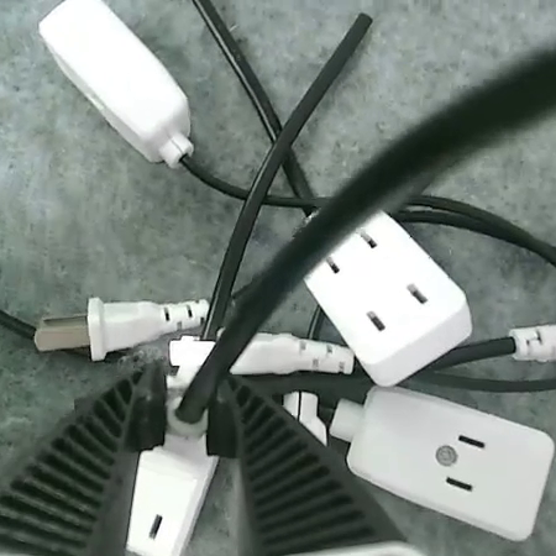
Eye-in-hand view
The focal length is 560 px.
**Trimming the image from the top edge downward, which of the twin-outlet block seen at x=398, y=309 or the plug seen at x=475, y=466 stays visible longer?
a) the plug
b) the twin-outlet block**
a) the plug

**Measuring sideways from the plug, which edge of the frame, right or left, could a ruler reach only in the longest distance?
a) right
b) left**
b) left

